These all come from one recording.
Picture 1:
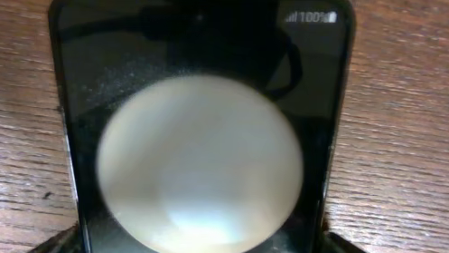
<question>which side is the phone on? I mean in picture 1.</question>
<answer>left</answer>
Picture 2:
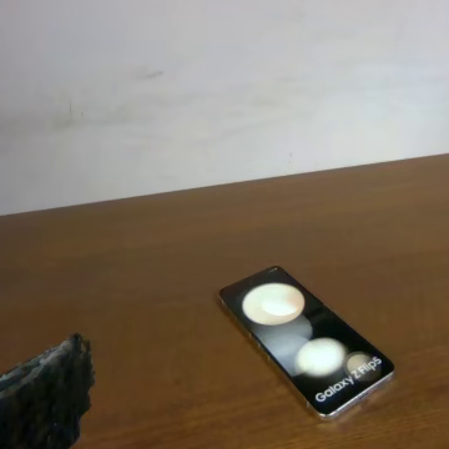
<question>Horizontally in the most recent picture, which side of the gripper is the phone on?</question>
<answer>right</answer>
